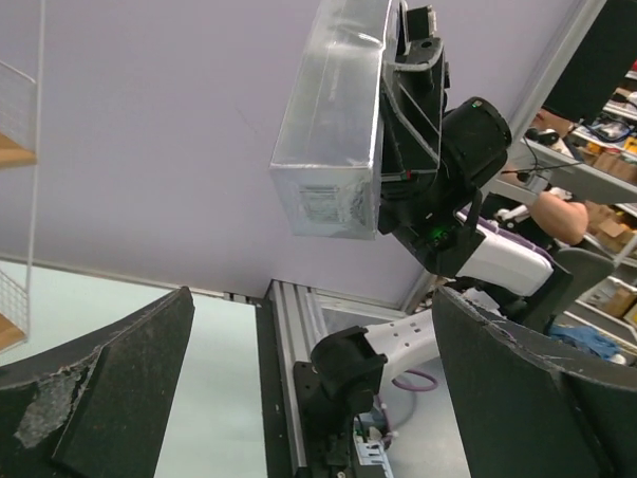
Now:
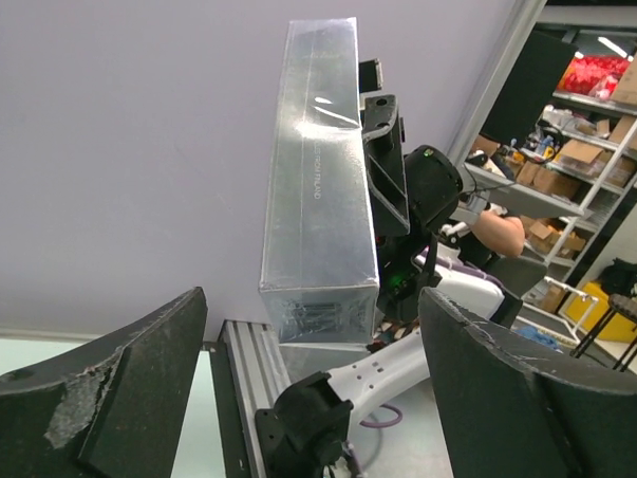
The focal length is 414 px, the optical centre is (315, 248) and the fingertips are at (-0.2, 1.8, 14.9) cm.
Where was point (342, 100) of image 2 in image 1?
[371, 24]
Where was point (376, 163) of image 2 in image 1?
[410, 97]
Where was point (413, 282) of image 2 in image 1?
[454, 235]
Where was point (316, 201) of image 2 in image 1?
[329, 102]
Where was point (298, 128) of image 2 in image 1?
[326, 46]
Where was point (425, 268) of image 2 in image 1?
[467, 222]
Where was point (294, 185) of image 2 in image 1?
[313, 90]
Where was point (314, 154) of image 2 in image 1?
[335, 66]
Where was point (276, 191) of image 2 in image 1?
[297, 95]
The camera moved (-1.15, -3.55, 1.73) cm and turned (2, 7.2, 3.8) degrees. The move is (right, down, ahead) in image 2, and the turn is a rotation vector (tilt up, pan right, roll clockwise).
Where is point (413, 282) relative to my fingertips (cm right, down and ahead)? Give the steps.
In image 1: (454, 235)
Lens distortion: small
Without the rotation = (454, 235) rotated by (-2, -7.2, -3.8) degrees = (397, 242)
Disparity in y = 242 - 282 = -40 px
Pixels from centre = 242 - 248 = -6 px
Depth = (focal length × move down - pixels from centre × move ahead) / disparity = (414 × (-3.55) - (-6) × 1.73) / (-40) = (-1469.7 - (-10.38)) / (-40) = -1459.32 / (-40) = 36.5 cm
Right of the camera = (x - centre x) × depth / focal length = (413 - 315) × 36.5 / 414 = 8.6 cm
Down from the camera = (y - centre y) × depth / focal length = (282 - 248) × 36.5 / 414 = 3.0 cm
Offset = (right, down, depth) - fingertips = (8.6, 3.0, 36.5) - (-0.2, 1.8, 14.9) = (8.8, 1.2, 21.6) cm
Between the fingers? no
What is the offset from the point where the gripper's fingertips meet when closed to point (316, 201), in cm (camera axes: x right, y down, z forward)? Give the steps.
In image 1: (329, 102)
Lens distortion: small
Without the rotation = (329, 102) rotated by (-2, -7.2, -3.8) degrees = (268, 118)
Disparity in y = 118 - 201 = -83 px
Pixels from centre = 118 - 248 = -130 px
Depth = (focal length × move down - pixels from centre × move ahead) / disparity = (414 × (-3.55) - (-130) × 1.73) / (-83) = (-1469.7 - (-224.9)) / (-83) = -1244.8 / (-83) = 15.0 cm
Right of the camera = (x - centre x) × depth / focal length = (316 - 315) × 15.0 / 414 = 0.0 cm
Down from the camera = (y - centre y) × depth / focal length = (201 - 248) × 15.0 / 414 = -1.7 cm
Offset = (right, down, depth) - fingertips = (0.0, -1.7, 15.0) - (-0.2, 1.8, 14.9) = (0.2, -3.5, 0.1) cm
Between the fingers? no
